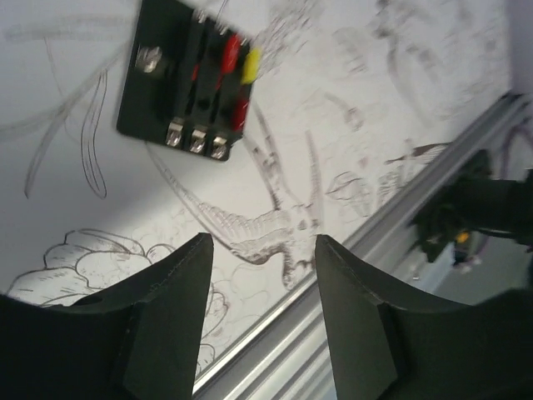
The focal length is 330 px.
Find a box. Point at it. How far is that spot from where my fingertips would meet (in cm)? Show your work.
Where the fingertips would meet: at (253, 240), depth ≈ 15.0 cm
Box: at (166, 92), depth ≈ 18.4 cm
Ahead = object depth - fingertip depth = 18.4 - 15.0 = 3.4 cm
Right of the fingertips ≈ -5.0 cm
Down from the fingertips ≈ -8.0 cm
Total distance = √(ahead² + right² + down²) = √(3.4² + (-5.0)² + (-8.0)²) = 10.0 cm
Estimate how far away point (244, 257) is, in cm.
23.8
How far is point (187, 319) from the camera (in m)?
0.106
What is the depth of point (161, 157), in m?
0.194
